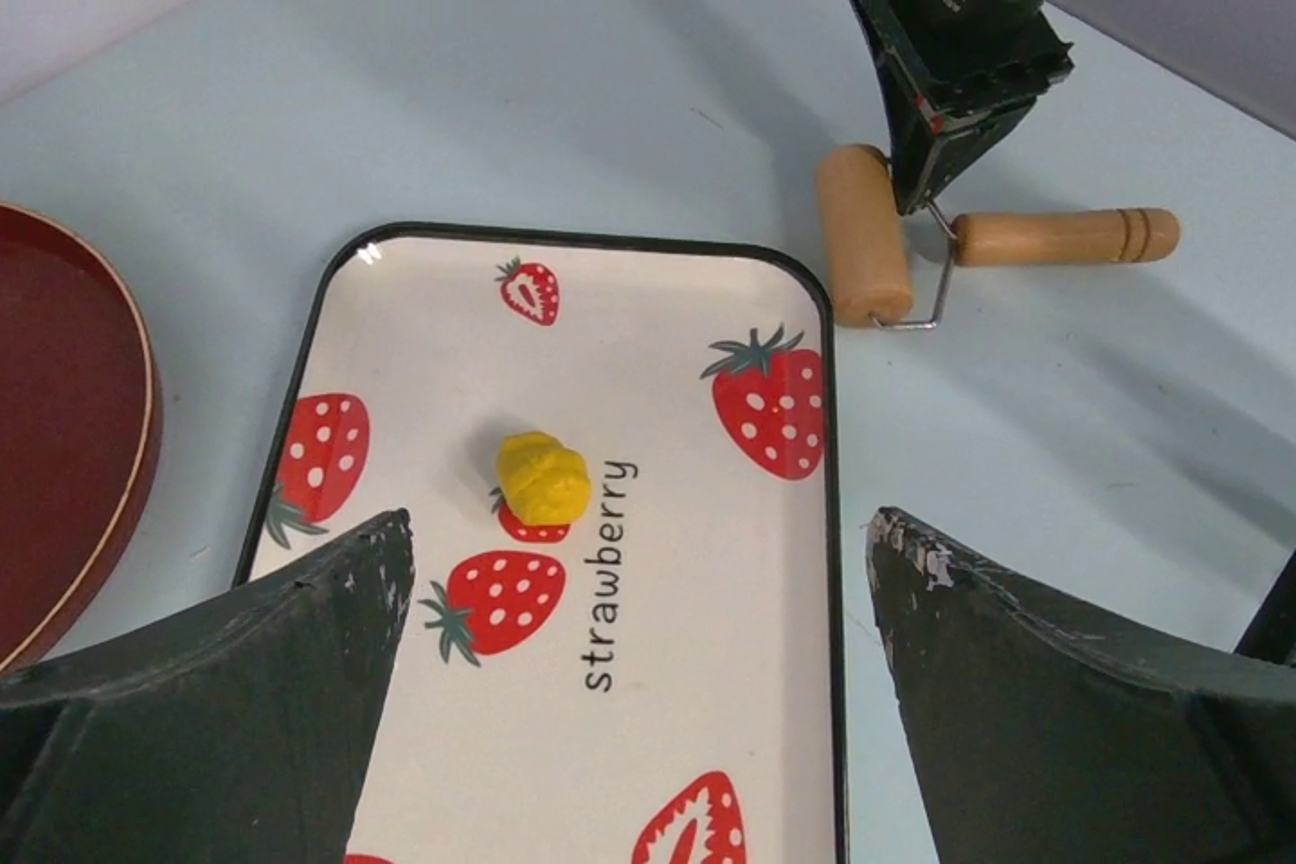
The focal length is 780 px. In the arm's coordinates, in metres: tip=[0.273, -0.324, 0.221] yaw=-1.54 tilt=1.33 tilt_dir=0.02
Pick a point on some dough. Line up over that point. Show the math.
Dough: pixel (546, 476)
Spot straight below the gripper: (634, 686)
Offset right in the image: about -0.038 m
Offset up in the image: about 0.084 m
Image right, in the arm's axes = (cos(yaw), sin(yaw)) = (cos(-1.54), sin(-1.54)) = (0.031, -1.000)
Image up, in the arm's axes = (-sin(yaw), cos(yaw)) = (1.000, 0.031)
Move = offset right * image right + offset up * image up = -0.038 * (0.031, -1.000) + 0.084 * (1.000, 0.031) = (0.083, 0.041) m
New position = tip + move = (0.273, -0.324) + (0.083, 0.041) = (0.356, -0.283) m
Length of the move = sqrt(0.083^2 + 0.041^2) = 0.093 m
Lined up before the move (within 0.02 m)? 0.093 >= 0.02, so no
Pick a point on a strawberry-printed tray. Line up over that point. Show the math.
Strawberry-printed tray: pixel (724, 596)
Spot straight below the gripper: (634, 686)
Offset right in the image: about 0.040 m
Offset up in the image: about 0.039 m
Image right, in the arm's axes = (cos(yaw), sin(yaw)) = (cos(-1.54), sin(-1.54)) = (0.031, -1.000)
Image up, in the arm's axes = (-sin(yaw), cos(yaw)) = (1.000, 0.031)
Move = offset right * image right + offset up * image up = 0.040 * (0.031, -1.000) + 0.039 * (1.000, 0.031) = (0.040, -0.039) m
New position = tip + move = (0.273, -0.324) + (0.040, -0.039) = (0.313, -0.363) m
Length of the move = sqrt(0.040^2 + (-0.039)^2) = 0.056 m
Lined up before the move (within 0.02 m)? 0.056 >= 0.02, so no
